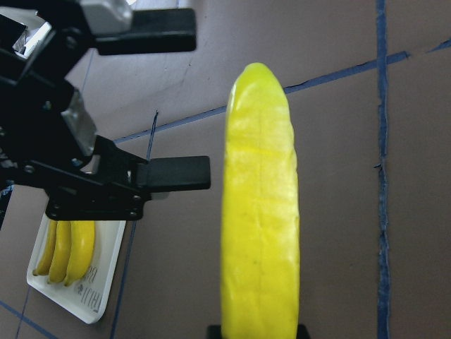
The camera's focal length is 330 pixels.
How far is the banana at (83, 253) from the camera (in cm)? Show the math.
Real size ≈ 4.2 cm
Edges: (70, 252), (92, 255)
Size in pixels = sqrt((92 - 70)^2 + (255 - 252)^2) = 22 px
Depth = focal length * real size / size in pixels = 330 * 4.2 / 22 = 63.0 cm
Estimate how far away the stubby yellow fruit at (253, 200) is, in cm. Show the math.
Real size ≈ 2.9 cm
Edges: (222, 200), (297, 201)
Size in pixels = sqrt((297 - 222)^2 + (201 - 200)^2) = 75 px
Depth = focal length * real size / size in pixels = 330 * 2.9 / 75 = 12.8 cm
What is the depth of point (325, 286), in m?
0.31
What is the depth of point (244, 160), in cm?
12.7
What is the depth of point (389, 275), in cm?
27.4
